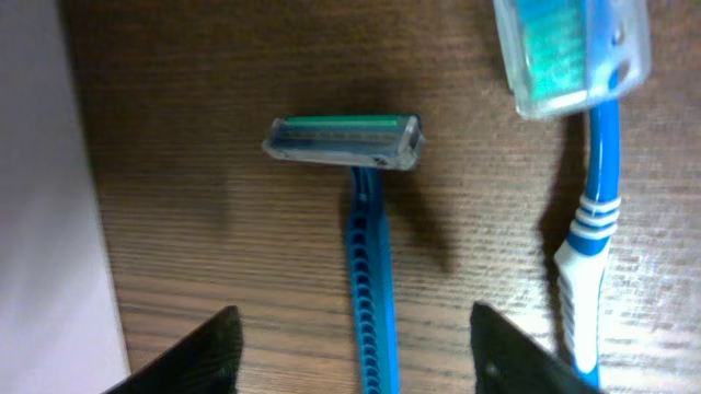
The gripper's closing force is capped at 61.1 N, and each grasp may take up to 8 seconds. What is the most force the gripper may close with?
The gripper may close with at most 61.1 N.

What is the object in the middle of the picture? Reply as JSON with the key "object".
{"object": "razor"}

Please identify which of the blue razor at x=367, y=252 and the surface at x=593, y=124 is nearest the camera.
The surface at x=593, y=124.

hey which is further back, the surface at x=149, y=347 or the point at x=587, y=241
The surface at x=149, y=347.

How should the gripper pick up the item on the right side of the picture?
Grip it gently by its handle and leave the clear cover over its head in place.

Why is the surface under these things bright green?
It isn't; it's brown.

